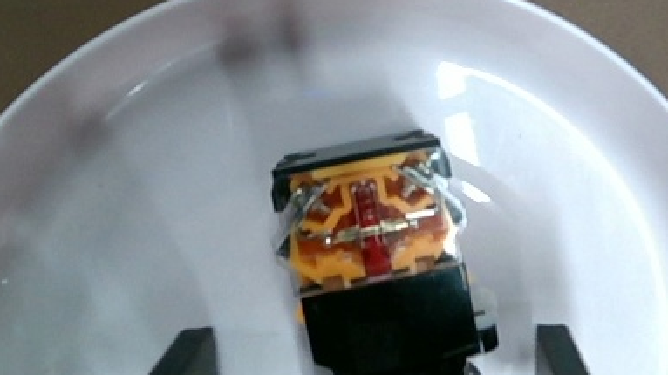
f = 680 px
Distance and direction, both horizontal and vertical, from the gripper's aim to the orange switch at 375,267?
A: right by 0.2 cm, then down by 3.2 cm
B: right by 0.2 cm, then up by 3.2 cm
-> B
